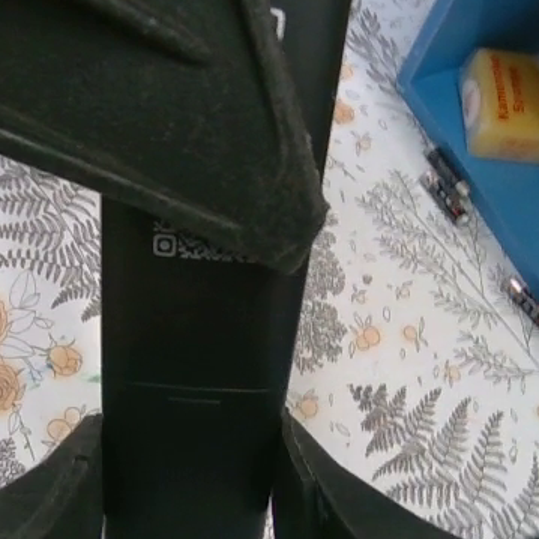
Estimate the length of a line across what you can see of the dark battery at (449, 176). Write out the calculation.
True size: about 4.0 cm
Edge pixels: (429, 151), (467, 198)
Apparent size = sqrt((467 - 429)^2 + (198 - 151)^2) = 60 px
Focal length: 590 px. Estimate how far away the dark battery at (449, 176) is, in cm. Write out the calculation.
Distance = focal length * true size / apparent size = 590 * 4.0 / 60 = 39.3 cm
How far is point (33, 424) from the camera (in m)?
0.31
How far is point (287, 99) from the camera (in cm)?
8.8
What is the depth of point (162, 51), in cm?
8.4
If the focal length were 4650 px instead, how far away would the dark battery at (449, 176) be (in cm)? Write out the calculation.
Distance = focal length * true size / apparent size = 4650 * 4.0 / 60 = 310.0 cm
